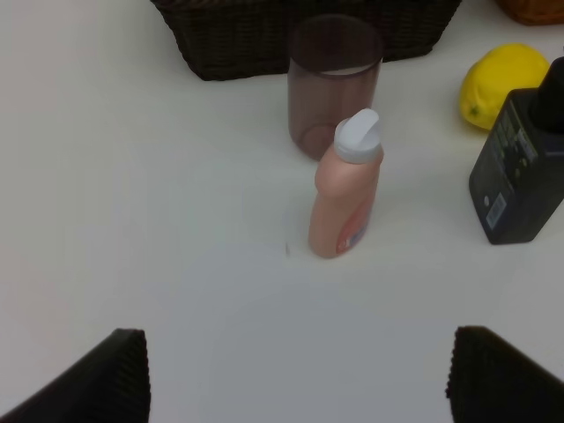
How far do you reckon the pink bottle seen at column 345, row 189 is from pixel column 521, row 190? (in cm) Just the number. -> 10.6
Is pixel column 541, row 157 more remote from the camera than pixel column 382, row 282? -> no
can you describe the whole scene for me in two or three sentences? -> several objects sit on a plain white surface, including a small pinkish bottle with a white cap and a see-through brownish cup behind it. a dark woven basket is at the top, with a yellow lemon-like object and a black box-shaped item over on the right. two dark gripper fingers poke in from the bottom corners.
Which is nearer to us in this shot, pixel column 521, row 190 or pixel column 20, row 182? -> pixel column 521, row 190
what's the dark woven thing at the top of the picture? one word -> basket
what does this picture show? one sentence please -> it shows a robot gripper's view of a white surface with a small pinkish bottle, a translucent cup, a dark basket, a yellow fruit-like object and a black box-shaped item.
